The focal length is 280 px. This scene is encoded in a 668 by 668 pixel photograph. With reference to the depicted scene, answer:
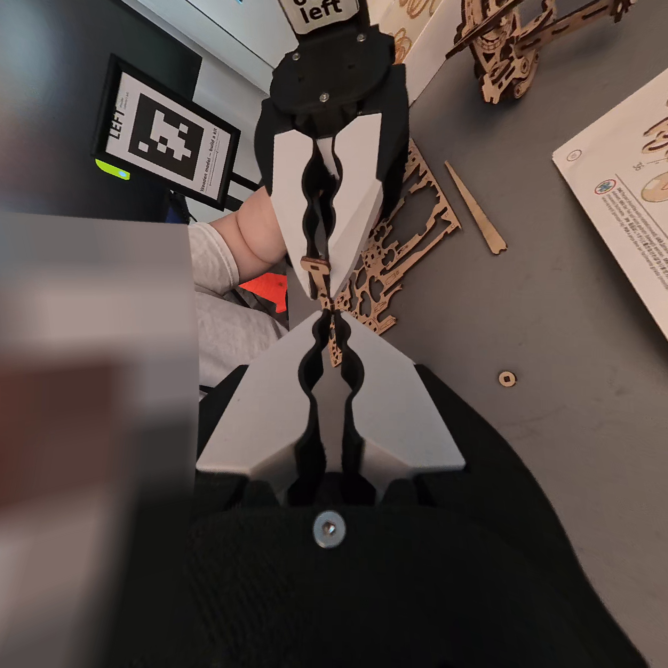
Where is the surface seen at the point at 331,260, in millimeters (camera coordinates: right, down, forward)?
(-1, -37, 143)

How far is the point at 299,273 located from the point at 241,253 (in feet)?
1.044

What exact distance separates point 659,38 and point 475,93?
0.353 ft

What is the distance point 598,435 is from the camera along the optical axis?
132 mm

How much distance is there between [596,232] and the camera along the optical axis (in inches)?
5.76

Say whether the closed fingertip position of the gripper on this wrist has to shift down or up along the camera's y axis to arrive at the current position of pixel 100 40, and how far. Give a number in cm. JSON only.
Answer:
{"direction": "up", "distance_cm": 98.4}

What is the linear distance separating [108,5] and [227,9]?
151.8cm

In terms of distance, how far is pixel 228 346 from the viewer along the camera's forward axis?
37.2 centimetres

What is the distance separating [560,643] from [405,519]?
0.077 feet

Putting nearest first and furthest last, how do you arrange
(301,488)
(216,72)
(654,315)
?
1. (654,315)
2. (301,488)
3. (216,72)

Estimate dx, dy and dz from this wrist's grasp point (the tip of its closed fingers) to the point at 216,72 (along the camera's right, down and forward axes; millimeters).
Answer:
(-872, -1928, 1925)

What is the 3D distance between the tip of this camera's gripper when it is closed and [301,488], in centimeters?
21.8

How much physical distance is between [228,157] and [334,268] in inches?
35.62

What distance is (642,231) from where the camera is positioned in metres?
0.123

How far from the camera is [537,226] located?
0.170m

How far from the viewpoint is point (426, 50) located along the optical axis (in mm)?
250

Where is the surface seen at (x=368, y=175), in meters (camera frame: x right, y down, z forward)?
(0.018, -0.082, 0.145)

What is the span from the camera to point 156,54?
1015 mm

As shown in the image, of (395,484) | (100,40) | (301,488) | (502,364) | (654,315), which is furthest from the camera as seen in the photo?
(100,40)

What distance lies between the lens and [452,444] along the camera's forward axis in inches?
2.72

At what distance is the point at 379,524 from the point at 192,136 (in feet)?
3.326

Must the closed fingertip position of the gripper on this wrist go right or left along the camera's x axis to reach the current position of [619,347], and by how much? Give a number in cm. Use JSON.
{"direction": "right", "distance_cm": 13.5}

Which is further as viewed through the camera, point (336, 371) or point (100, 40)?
point (100, 40)

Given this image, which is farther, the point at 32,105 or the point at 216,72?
the point at 216,72

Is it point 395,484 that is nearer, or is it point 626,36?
point 395,484

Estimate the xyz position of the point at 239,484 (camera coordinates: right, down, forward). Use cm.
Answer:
(-2.1, 3.3, 6.2)

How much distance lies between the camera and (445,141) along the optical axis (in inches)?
9.48
